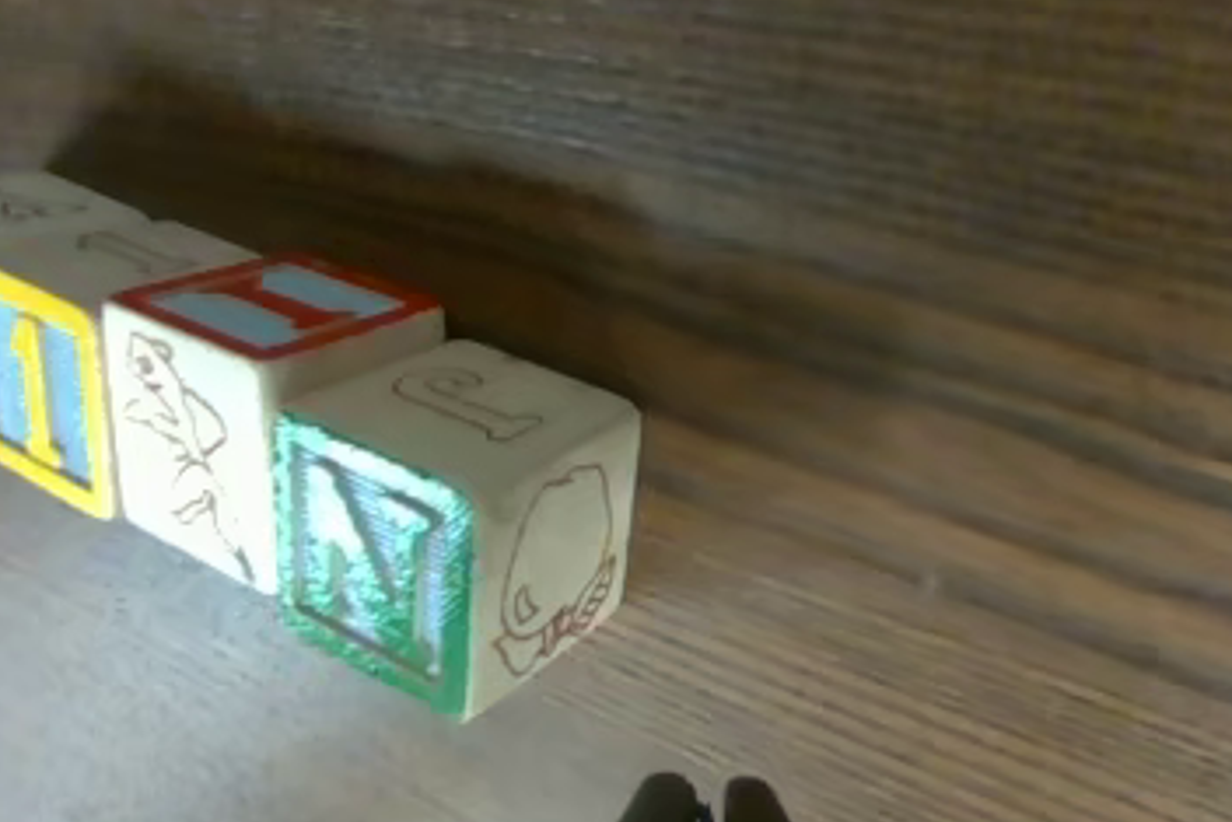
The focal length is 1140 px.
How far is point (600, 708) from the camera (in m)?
0.16
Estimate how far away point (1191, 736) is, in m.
0.11
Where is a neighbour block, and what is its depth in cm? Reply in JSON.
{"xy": [456, 459], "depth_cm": 11.7}
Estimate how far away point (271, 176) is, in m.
0.16
